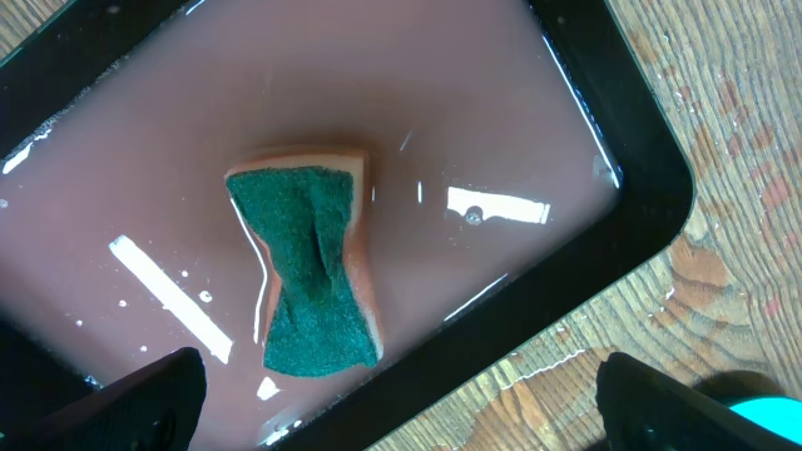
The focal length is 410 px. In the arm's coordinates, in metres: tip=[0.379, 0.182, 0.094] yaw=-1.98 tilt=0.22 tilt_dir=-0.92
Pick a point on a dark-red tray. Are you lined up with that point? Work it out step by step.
Dark-red tray: pixel (627, 113)
Going straight down, the gripper lands at: (378, 246)
Error right in the picture ≈ 0.095 m
Error up in the picture ≈ 0.060 m
Picture right, in the arm's axes = (cos(yaw), sin(yaw)) = (cos(-1.98), sin(-1.98)) = (-0.398, -0.917)
Picture up, in the arm's axes = (-sin(yaw), cos(yaw)) = (0.917, -0.398)
Move = error right · picture right + error up · picture up = 0.095 · (-0.398, -0.917) + 0.060 · (0.917, -0.398) = (0.017, -0.111) m
Goal = tip + move = (0.379, 0.182) + (0.017, -0.111) = (0.396, 0.071) m
Length of the move = √(0.017² + (-0.111)²) = 0.112 m
Lined up (within 0.02 m)? 0.112 ≥ 0.02, so no
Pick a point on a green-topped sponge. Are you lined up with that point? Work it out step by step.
Green-topped sponge: pixel (311, 269)
Going straight down, the gripper lands at: (378, 246)
Error right in the picture ≈ -0.027 m
Error up in the picture ≈ -0.001 m
Picture right, in the arm's axes = (cos(yaw), sin(yaw)) = (cos(-1.98), sin(-1.98)) = (-0.398, -0.917)
Picture up, in the arm's axes = (-sin(yaw), cos(yaw)) = (0.917, -0.398)
Move = error right · picture right + error up · picture up = -0.027 · (-0.398, -0.917) + (-0.001) · (0.917, -0.398) = (0.010, 0.025) m
Goal = tip + move = (0.379, 0.182) + (0.010, 0.025) = (0.389, 0.207) m
Length of the move = √(0.010² + 0.025²) = 0.027 m
Lined up (within 0.02 m)? 0.027 ≥ 0.02, so no
